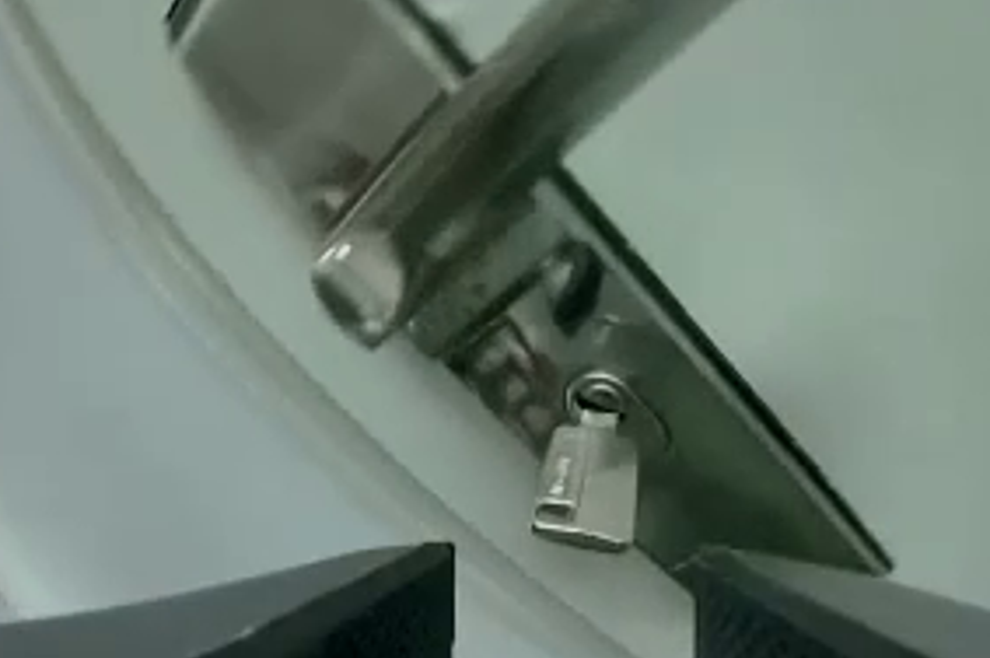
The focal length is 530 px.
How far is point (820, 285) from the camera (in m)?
0.14
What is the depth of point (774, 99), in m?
0.13
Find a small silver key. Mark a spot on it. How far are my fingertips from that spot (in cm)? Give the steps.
Where the fingertips would meet: at (541, 540), depth ≈ 10.7 cm
Small silver key: at (589, 467), depth ≈ 13.1 cm
Ahead = object depth - fingertip depth = 13.1 - 10.7 = 2.4 cm
Right of the fingertips ≈ 1.1 cm
Down from the fingertips ≈ -0.8 cm
Straight-line distance = √(ahead² + right² + down²) = √(2.4² + 1.1² + (-0.8)²) = 2.8 cm
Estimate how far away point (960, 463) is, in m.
0.15
